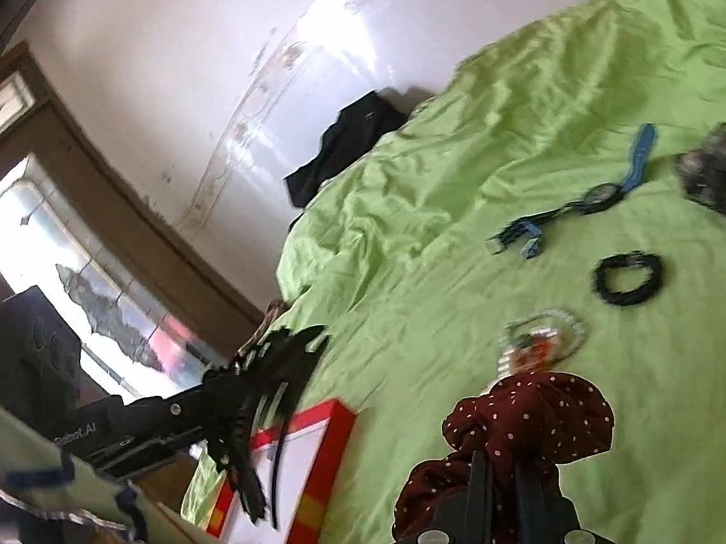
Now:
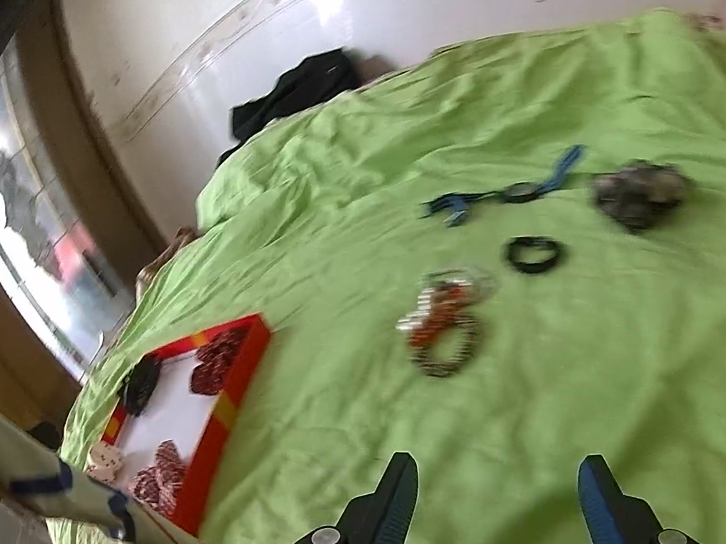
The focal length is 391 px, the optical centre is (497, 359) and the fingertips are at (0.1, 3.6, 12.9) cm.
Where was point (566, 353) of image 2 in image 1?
[686, 421]
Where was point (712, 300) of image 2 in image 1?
out of view
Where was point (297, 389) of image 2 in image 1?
[381, 484]
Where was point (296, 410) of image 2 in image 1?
[380, 509]
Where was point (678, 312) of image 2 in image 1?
out of view
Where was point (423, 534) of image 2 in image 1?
out of view
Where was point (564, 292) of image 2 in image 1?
[672, 327]
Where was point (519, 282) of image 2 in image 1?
[616, 320]
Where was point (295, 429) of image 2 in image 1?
[381, 531]
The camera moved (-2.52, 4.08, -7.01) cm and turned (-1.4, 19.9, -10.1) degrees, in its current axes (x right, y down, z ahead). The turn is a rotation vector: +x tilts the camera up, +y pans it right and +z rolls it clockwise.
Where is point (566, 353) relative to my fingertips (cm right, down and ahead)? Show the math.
In image 1: (686, 421)
Lens distortion: too large to triangulate
Depth by eye: about 26.6 cm
Right of the camera = (x - centre x) * depth / focal length = (566 - 497) * 26.6 / 391 = 4.7 cm
Down from the camera = (y - centre y) * depth / focal length = (353 - 359) * 26.6 / 391 = -0.4 cm
Offset = (right, down, depth) - fingertips = (4.7, -0.4, 26.6) - (0.1, 3.6, 12.9) = (4.6, -4.0, 13.7) cm
Would the fingertips close on that exact spot? no
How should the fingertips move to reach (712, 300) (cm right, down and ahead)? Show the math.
In image 1: out of view, so can't triangulate
Depth by eye: about 25.4 cm
Right of the camera: about 15.8 cm
Down from the camera: about -4.3 cm
Offset = (right, down, depth) - fingertips = (15.8, -4.3, 25.4) - (0.1, 3.6, 12.9) = (15.7, -7.9, 12.5) cm
Would the fingertips close on that exact spot? no
